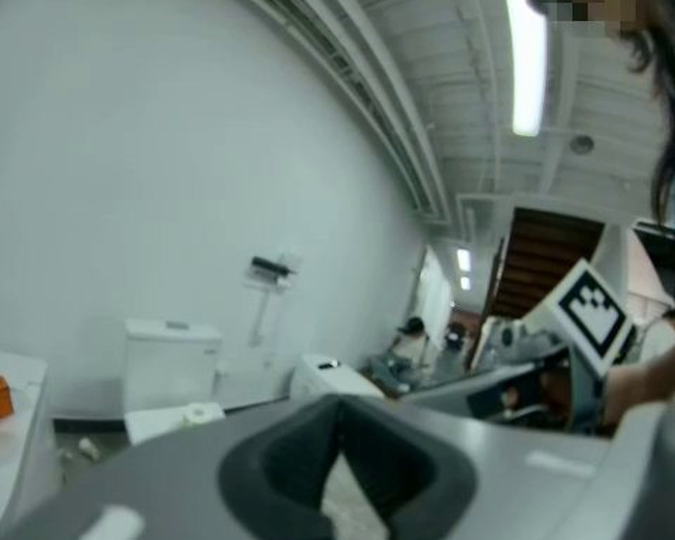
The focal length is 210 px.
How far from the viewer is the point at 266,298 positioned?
4.355 feet

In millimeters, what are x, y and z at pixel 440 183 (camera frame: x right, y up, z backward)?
(1214, 1045, -2304)

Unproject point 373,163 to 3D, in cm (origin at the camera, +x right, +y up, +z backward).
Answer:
(36.1, 109.1, -205.6)

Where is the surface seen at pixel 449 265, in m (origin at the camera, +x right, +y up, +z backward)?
(2.768, 0.156, -4.904)

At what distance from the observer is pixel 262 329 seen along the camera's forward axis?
1317 millimetres

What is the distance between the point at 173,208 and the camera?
84.4cm

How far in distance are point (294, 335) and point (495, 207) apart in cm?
314.5

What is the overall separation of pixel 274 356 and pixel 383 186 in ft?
6.62

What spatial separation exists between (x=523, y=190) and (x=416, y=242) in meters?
1.74

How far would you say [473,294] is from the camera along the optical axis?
5.11 metres

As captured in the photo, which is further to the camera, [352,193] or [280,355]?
[352,193]

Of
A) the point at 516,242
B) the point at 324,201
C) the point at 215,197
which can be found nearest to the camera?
the point at 215,197

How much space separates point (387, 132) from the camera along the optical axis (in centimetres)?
191.6

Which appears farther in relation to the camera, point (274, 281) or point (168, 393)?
point (274, 281)

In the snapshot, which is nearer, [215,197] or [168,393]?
[168,393]

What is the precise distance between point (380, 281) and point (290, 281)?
143.2 cm

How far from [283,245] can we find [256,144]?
2.110 ft

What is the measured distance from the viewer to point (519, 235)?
8.321ft

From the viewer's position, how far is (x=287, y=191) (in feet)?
4.40

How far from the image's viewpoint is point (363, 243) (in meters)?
2.12

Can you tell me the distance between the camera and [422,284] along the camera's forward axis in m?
3.87

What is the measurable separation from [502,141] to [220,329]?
9.592ft

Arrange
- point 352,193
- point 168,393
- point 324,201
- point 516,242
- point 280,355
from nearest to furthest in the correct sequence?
point 168,393
point 280,355
point 324,201
point 352,193
point 516,242
